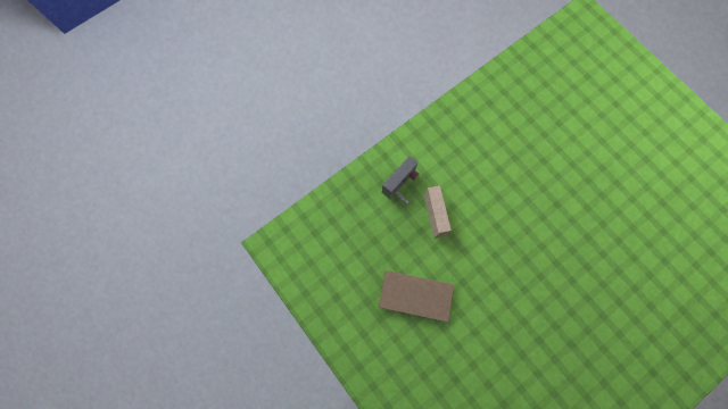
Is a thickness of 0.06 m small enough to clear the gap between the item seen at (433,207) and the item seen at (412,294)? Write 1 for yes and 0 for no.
1

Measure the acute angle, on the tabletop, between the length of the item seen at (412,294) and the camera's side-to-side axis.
12 deg

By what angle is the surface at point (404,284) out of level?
0 deg

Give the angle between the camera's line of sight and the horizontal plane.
76 deg

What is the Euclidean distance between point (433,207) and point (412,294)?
0.18 m

